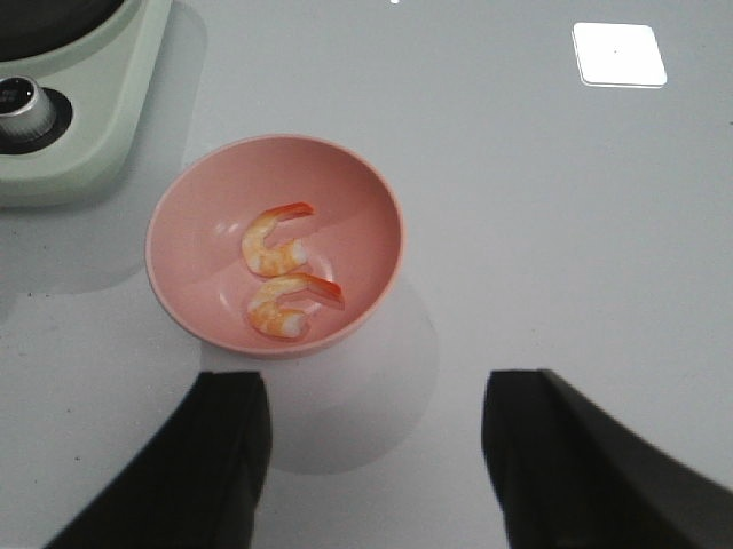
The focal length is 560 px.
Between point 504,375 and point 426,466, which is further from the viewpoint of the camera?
point 426,466

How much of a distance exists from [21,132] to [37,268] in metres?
0.08

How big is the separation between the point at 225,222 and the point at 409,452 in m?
0.17

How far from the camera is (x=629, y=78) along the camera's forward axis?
1.432 feet

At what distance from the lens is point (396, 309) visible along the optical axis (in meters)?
0.34

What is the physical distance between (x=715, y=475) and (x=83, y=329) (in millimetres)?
357

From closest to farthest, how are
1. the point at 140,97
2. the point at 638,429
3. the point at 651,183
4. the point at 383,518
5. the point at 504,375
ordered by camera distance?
1. the point at 504,375
2. the point at 383,518
3. the point at 638,429
4. the point at 140,97
5. the point at 651,183

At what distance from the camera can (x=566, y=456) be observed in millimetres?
89

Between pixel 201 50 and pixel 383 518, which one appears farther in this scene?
pixel 201 50

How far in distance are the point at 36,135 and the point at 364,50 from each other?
244 mm

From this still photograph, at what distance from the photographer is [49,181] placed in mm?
316

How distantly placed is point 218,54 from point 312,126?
104 mm

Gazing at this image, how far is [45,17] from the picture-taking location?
351 mm

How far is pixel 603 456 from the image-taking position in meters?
0.08

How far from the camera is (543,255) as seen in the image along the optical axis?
1.183 ft

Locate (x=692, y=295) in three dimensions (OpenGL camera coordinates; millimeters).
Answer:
(201, -21, -348)

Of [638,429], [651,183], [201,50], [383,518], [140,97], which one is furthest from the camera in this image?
[201,50]

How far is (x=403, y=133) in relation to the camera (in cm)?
40.7

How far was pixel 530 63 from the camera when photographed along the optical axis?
1.454ft

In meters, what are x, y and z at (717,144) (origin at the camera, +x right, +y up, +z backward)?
(0.253, 0.083, -0.406)

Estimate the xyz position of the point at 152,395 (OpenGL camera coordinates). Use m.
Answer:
(-0.116, -0.074, -0.314)

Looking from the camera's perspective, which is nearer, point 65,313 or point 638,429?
point 638,429

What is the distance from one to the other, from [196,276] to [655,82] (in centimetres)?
36.8
